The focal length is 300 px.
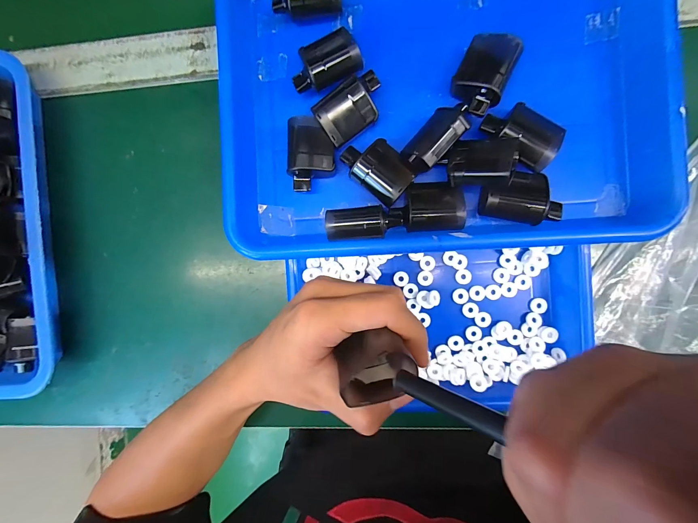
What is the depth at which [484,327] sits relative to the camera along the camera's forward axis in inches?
10.32

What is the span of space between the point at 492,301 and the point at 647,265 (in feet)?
0.409

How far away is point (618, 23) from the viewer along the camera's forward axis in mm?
228

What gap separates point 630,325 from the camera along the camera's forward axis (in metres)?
0.250

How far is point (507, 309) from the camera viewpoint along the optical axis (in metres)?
0.261

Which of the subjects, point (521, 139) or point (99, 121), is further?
point (99, 121)

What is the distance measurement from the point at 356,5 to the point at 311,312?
260mm

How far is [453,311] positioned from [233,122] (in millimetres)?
244

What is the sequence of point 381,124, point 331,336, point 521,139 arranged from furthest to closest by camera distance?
1. point 381,124
2. point 521,139
3. point 331,336

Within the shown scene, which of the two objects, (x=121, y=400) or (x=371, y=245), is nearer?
(x=371, y=245)

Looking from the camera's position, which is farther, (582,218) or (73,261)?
(73,261)

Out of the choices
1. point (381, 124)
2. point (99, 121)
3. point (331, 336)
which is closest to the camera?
point (331, 336)

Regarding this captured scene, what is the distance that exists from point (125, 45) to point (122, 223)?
0.181 meters

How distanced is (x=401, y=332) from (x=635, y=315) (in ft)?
0.757

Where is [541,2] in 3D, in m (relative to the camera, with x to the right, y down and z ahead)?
(0.151, -0.204, 0.233)

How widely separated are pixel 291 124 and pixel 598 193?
9.56 inches

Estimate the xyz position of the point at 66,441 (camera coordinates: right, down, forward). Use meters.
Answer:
(-0.847, 0.541, 0.888)

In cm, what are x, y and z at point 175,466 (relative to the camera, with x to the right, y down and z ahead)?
(-13.4, 15.8, 22.8)

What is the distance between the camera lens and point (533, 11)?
9.23 inches

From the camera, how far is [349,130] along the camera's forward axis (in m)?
0.231

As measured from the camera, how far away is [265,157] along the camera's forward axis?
255 millimetres

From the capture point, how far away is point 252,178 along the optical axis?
24.9cm

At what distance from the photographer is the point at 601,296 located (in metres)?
0.251
